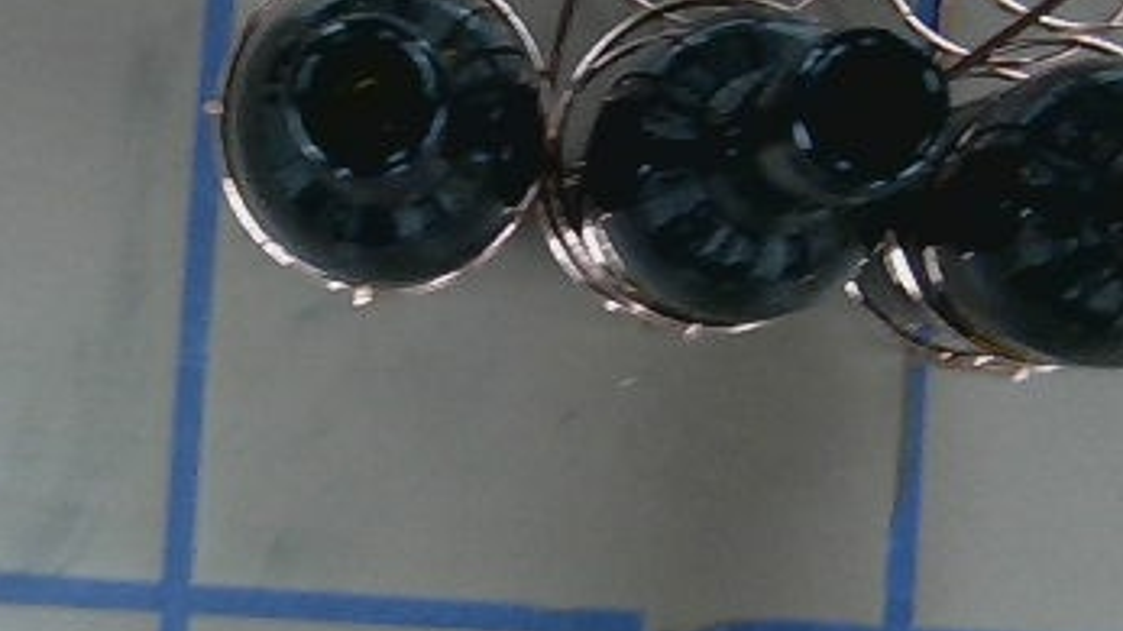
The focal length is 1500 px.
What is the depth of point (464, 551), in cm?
49.0
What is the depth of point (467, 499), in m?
0.490
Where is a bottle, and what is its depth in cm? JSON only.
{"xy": [380, 114], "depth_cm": 24.1}
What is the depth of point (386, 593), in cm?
48.9
